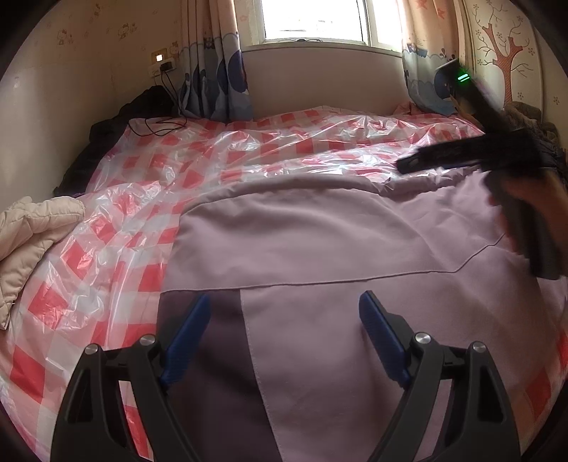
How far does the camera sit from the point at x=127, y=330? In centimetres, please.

Depth: 21.1 cm.

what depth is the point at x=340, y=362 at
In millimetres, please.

Somewhere near 113 mm.

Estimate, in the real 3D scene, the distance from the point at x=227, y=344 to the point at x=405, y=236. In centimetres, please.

It's about 18.4 cm.

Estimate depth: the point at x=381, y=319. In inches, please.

I'd estimate 3.4 in.

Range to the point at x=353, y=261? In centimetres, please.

It's about 17.1 cm away.

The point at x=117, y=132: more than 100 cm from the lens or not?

No

